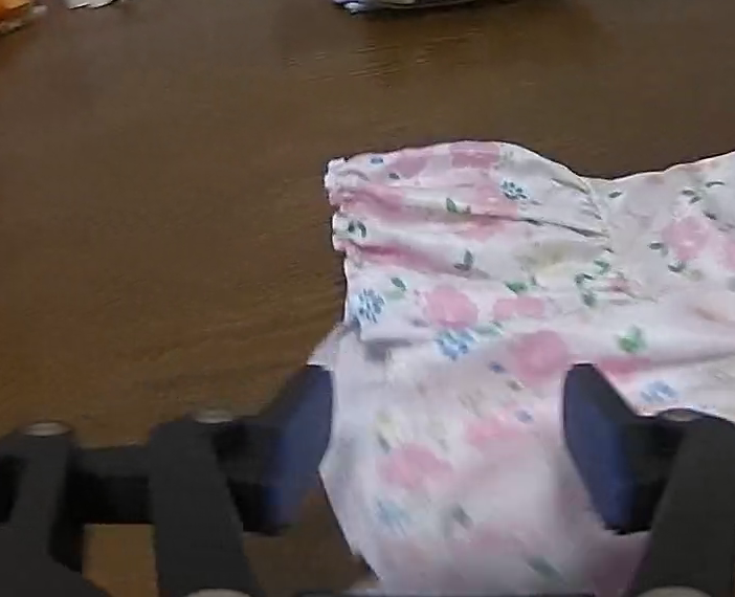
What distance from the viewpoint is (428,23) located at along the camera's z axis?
1.587ft

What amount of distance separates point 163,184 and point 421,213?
17.7 centimetres

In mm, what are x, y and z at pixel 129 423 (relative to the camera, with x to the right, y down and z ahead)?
(-82, 45, 261)

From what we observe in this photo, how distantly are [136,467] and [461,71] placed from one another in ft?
1.196

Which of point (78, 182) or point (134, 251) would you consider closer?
point (134, 251)

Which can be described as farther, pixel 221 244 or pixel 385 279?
pixel 221 244

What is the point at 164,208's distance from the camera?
36.0cm

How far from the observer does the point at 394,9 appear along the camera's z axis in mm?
508

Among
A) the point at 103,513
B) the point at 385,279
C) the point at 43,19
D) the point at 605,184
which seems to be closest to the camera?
the point at 103,513

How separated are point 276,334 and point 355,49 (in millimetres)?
247

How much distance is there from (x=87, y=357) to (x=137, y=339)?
0.85 inches

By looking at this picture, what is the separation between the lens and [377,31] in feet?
1.596

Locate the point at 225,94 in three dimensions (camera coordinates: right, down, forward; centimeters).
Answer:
(-8.5, -11.8, 44.6)

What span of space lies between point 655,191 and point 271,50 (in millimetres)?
286

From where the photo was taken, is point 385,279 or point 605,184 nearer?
point 385,279

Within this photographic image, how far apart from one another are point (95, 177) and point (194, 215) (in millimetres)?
79

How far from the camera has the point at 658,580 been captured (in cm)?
6.5

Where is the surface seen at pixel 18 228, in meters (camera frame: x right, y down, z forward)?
(-0.177, -0.030, 0.368)

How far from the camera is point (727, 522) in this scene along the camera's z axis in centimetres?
7.3

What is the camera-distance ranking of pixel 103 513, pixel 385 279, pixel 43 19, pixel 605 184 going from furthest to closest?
pixel 43 19 > pixel 605 184 > pixel 385 279 > pixel 103 513

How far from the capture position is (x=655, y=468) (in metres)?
0.097

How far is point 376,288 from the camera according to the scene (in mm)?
236

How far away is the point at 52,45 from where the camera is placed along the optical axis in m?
0.571
